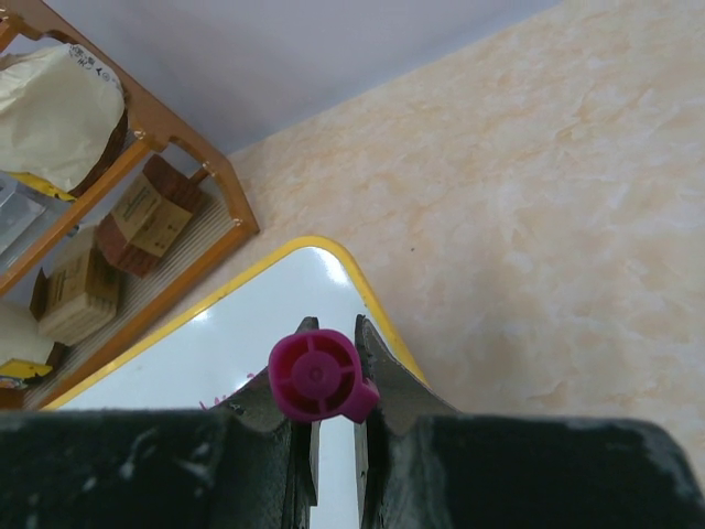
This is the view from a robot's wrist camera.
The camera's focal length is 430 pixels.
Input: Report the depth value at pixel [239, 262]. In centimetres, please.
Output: 53.4 cm
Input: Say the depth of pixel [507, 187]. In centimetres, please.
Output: 38.2 cm
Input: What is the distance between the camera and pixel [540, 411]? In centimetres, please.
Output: 29.2 cm
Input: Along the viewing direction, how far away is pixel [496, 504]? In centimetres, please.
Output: 3.0 cm
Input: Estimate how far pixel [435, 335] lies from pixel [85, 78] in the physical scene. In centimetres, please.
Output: 41.6 cm
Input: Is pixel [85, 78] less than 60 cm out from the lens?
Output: yes
